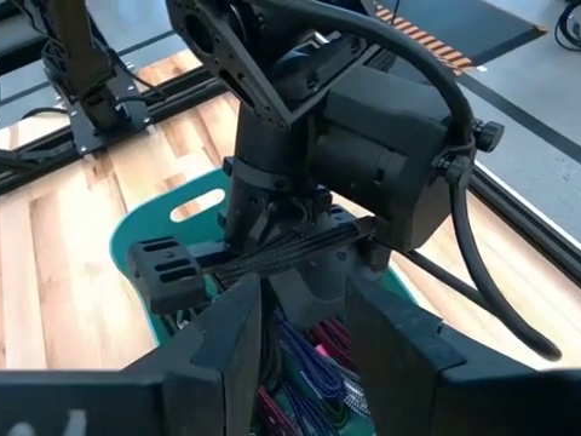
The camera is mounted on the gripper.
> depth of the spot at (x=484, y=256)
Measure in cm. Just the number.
43.5
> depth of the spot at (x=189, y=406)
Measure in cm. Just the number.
4.1
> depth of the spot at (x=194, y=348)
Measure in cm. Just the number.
6.3
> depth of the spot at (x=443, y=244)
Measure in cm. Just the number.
45.0
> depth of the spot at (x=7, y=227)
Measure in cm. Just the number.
55.6
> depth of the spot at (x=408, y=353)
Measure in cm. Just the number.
7.0
